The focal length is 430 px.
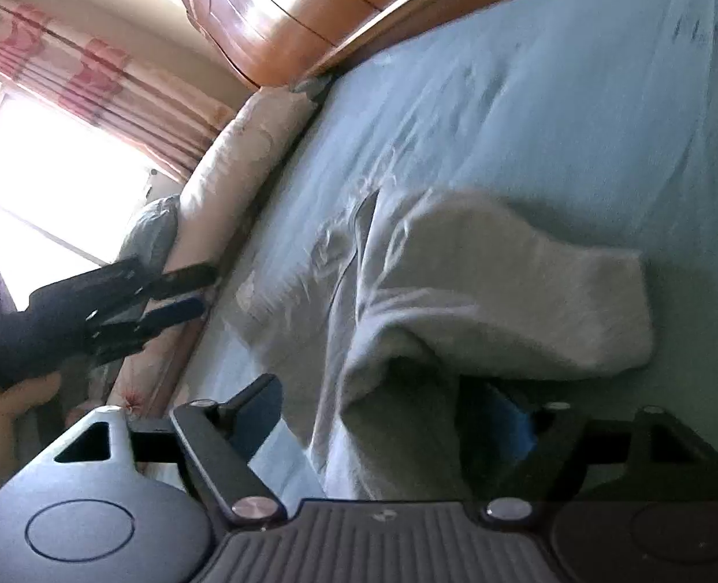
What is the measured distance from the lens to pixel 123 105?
1.91 metres

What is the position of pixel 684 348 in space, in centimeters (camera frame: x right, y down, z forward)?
(11.5, 2.1, 12.0)

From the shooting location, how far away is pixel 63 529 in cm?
4.4

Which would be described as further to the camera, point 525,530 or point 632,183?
point 632,183

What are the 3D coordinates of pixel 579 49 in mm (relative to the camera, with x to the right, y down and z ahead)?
(144, -160, 224)

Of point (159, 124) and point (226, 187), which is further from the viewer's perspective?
point (159, 124)

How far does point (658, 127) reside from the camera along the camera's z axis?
15.7cm

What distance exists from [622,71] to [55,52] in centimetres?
265.2

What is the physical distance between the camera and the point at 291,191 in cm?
73.4

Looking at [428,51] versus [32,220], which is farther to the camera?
[32,220]

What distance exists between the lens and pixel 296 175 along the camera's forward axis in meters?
0.76

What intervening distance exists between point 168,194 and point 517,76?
2.34m

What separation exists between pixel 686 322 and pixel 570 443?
0.315ft

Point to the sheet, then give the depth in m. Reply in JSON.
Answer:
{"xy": [600, 118], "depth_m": 0.194}

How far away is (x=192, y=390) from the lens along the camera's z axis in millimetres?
800

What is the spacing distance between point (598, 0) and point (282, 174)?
0.75 metres

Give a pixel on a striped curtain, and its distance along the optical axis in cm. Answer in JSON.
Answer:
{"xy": [81, 66], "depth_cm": 174.9}

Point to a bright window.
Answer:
(40, 188)

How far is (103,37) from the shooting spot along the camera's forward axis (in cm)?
175.6

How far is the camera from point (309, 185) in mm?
647
